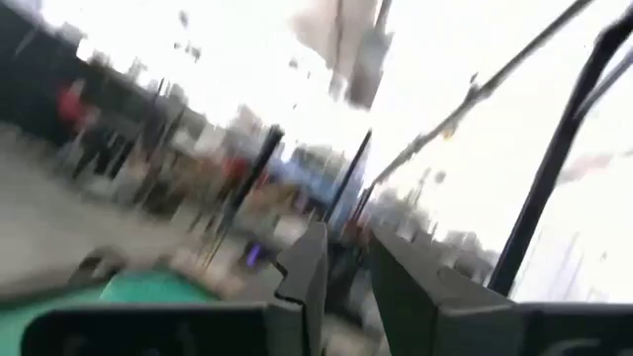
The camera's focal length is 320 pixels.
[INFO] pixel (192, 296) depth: 26.6in
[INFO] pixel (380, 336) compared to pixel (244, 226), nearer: pixel (380, 336)
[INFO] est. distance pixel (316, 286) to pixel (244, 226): 47.4in
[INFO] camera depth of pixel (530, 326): 1.4in
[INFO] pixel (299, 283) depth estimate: 2.6in
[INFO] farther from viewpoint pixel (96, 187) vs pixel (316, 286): pixel (96, 187)
